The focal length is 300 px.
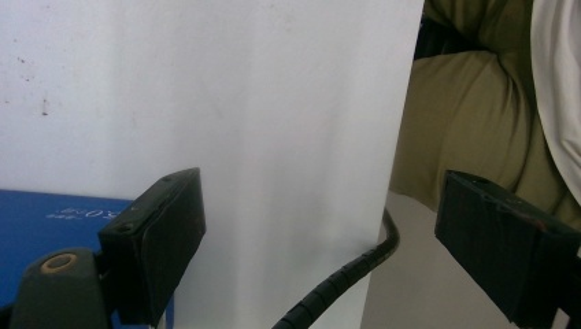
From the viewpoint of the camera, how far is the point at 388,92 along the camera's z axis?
0.18m

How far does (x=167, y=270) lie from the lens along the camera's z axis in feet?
0.25

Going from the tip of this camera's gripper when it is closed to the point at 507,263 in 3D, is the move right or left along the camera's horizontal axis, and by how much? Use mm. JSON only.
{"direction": "right", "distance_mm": 41}

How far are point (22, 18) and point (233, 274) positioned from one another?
20.0cm

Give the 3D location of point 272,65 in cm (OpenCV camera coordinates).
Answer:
(-1.1, -6.0, 17.9)

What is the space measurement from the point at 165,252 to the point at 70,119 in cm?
15.6

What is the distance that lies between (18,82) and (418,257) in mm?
1010

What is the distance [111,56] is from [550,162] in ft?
1.17

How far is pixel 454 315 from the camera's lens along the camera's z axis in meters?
0.98

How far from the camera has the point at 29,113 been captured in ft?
0.59

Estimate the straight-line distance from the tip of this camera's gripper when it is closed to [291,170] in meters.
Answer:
0.08

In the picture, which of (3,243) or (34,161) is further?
(34,161)

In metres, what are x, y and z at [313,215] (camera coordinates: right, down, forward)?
(0.015, 0.034, 0.198)

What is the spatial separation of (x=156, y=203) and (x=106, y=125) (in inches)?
5.40

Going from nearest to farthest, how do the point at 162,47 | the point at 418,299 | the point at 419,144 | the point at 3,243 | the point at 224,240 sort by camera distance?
the point at 3,243 < the point at 162,47 < the point at 224,240 < the point at 419,144 < the point at 418,299

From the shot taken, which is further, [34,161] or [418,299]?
[418,299]

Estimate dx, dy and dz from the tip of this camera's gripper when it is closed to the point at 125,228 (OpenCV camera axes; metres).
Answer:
(-0.047, 0.007, -0.047)

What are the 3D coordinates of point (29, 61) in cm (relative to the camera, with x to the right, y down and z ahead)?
(-15.5, -6.2, 17.5)

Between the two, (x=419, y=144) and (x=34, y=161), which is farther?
(x=419, y=144)

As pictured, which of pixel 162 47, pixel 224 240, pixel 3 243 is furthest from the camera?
pixel 224 240

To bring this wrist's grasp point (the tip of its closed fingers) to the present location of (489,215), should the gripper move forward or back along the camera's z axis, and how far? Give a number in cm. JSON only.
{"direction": "back", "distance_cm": 3.9}

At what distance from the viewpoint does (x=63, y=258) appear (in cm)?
6.3

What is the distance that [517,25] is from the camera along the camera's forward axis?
28.4cm

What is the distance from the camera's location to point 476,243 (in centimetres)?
8.0

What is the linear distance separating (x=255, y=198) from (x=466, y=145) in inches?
8.46

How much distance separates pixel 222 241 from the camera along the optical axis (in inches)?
7.86

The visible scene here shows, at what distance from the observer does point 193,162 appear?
0.620ft
